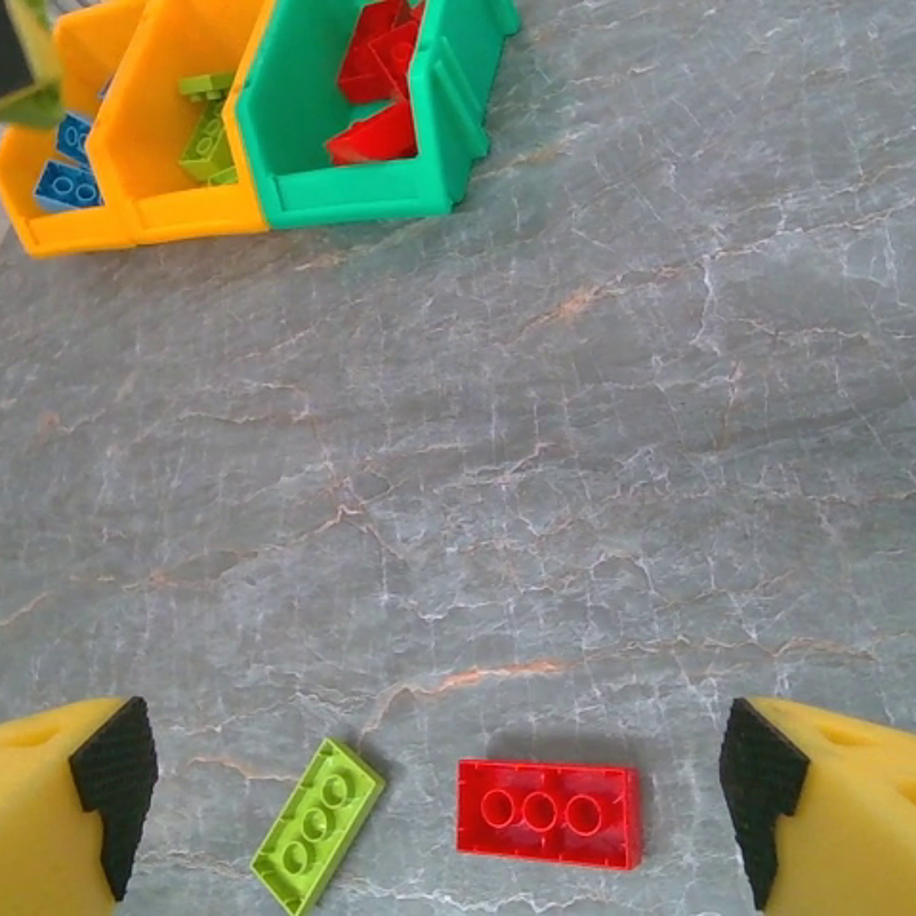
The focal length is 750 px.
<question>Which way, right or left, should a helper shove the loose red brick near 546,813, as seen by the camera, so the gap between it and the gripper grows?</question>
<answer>Right</answer>
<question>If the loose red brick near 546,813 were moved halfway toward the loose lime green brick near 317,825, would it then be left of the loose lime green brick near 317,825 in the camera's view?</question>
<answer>No</answer>
